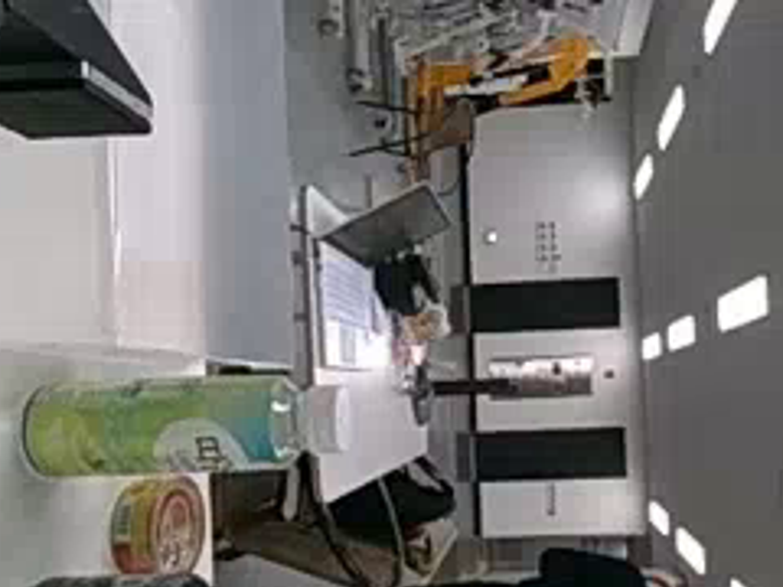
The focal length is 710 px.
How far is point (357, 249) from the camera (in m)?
1.50
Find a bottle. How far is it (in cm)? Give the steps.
Pixel: (187, 425)
Endpoints: (23, 431), (346, 420)
Size in the image = sqrt((346 - 23)**2 + (431 - 420)**2) = 323 px
Actual size ~ 17.9 cm
Distance from the camera = focal length * actual size / size in the image = 710 * 17.9 / 323 = 39.3 cm
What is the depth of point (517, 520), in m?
9.29
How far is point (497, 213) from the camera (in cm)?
801.5
